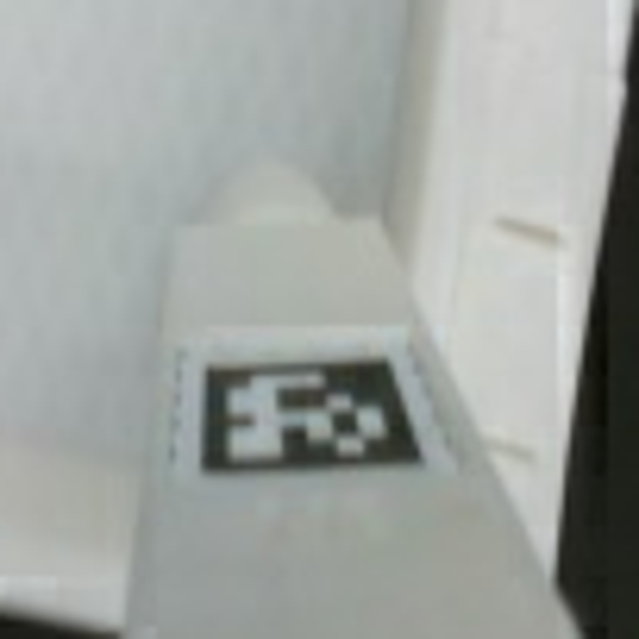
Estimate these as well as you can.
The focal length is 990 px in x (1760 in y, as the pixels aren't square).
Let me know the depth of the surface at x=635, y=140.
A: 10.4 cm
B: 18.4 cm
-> B
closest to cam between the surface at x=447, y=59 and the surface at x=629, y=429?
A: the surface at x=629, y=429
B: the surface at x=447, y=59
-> B
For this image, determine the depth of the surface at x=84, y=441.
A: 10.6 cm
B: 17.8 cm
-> B
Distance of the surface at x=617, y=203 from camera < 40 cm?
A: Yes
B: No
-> A
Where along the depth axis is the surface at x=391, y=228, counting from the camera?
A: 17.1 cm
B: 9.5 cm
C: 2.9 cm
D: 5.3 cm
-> A
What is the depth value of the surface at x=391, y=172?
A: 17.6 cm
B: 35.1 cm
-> A
